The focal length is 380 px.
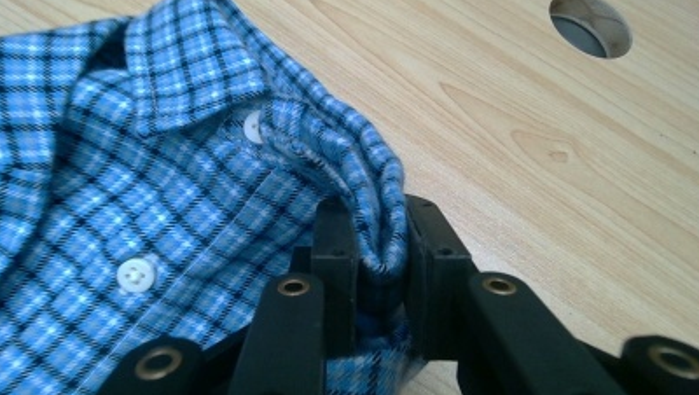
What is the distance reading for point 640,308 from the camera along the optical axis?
15.6 centimetres

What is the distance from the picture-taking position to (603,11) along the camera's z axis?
233 millimetres

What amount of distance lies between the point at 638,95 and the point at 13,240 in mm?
274

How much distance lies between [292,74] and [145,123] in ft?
0.17

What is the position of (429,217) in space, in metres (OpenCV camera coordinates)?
(0.019, 0.005, 0.090)

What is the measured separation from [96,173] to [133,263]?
1.36 inches

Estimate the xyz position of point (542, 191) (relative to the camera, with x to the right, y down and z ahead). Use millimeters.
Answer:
(86, -3, 170)

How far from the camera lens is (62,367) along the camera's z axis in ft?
0.28

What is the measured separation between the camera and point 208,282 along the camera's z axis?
100 mm

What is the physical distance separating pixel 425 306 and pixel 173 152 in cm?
8.7

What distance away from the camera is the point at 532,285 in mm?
151

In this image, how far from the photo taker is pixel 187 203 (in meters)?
0.11

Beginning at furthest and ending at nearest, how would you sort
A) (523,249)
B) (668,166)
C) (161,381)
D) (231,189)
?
(668,166)
(523,249)
(231,189)
(161,381)

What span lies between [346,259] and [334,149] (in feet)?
0.12

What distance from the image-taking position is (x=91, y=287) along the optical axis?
0.09m

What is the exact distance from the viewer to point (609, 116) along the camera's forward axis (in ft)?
0.65

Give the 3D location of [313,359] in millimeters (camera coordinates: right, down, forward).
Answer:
(-5, 23, 53)

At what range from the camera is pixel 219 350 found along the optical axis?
6.3 cm

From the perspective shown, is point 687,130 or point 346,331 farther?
point 687,130

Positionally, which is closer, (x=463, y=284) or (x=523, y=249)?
(x=463, y=284)

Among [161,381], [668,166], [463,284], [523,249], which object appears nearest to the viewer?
[161,381]

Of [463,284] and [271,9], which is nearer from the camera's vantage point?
[463,284]

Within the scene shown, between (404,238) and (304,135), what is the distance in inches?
1.65
